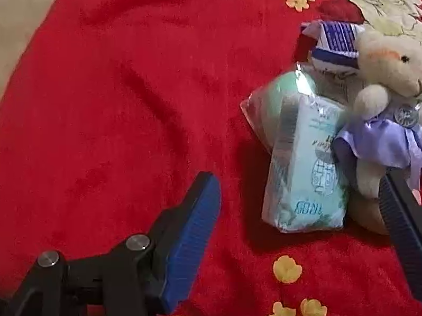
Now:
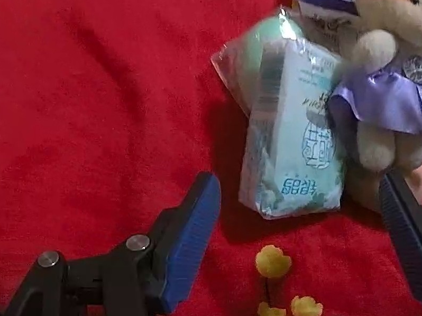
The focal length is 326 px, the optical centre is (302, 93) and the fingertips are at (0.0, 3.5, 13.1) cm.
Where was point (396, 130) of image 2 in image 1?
[387, 165]
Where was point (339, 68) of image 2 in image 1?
[342, 116]
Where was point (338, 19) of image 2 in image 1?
[345, 72]
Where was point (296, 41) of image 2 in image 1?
[308, 96]
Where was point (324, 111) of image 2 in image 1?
[330, 150]
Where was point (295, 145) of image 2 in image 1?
[306, 176]
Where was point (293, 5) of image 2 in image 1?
[308, 59]
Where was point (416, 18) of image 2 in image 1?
[405, 75]
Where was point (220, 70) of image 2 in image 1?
[247, 114]
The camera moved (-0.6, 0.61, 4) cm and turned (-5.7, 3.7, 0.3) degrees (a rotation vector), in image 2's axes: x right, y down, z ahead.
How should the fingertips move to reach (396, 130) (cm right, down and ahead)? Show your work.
In image 1: (387, 165)
Lens distortion: small
Without the rotation = (387, 165) rotated by (5.7, -3.7, -0.3) degrees = (364, 130)
Parallax in x = 364 - 396 = -32 px
Pixels from centre = 364 - 302 = 62 px
Depth = (focal length * move right - pixels from centre * move ahead) / parallax = (326 * (-0.6) - 62 * 4) / (-32) = (-195.6 - 248) / (-32) = -443.6 / (-32) = 13.9 cm
Right of the camera ~ 4.2 cm
Down from the camera ~ 1.6 cm
From the fingertips = (right, down, depth) - fingertips = (4.2, 1.6, 13.9) - (0.0, 3.5, 13.1) = (4.2, -1.9, 0.8) cm
Is that point where the fingertips would close? maybe
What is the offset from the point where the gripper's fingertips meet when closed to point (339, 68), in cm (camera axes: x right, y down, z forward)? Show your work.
In image 1: (342, 116)
Lens distortion: small
Without the rotation = (342, 116) rotated by (5.7, -3.7, -0.3) degrees = (321, 83)
Parallax in x = 321 - 339 = -18 px
Pixels from centre = 321 - 302 = 19 px
Depth = (focal length * move right - pixels from centre * move ahead) / parallax = (326 * (-0.6) - 19 * 4) / (-18) = (-195.6 - 76) / (-18) = -271.6 / (-18) = 15.1 cm
Right of the camera = (x - centre x) * depth / focal length = (339 - 302) * 15.1 / 326 = 1.7 cm
Down from the camera = (y - centre y) * depth / focal length = (68 - 93) * 15.1 / 326 = -1.2 cm
From the fingertips = (right, down, depth) - fingertips = (1.7, -1.2, 15.1) - (0.0, 3.5, 13.1) = (1.7, -4.7, 2.0) cm
Is that point where the fingertips would close? no
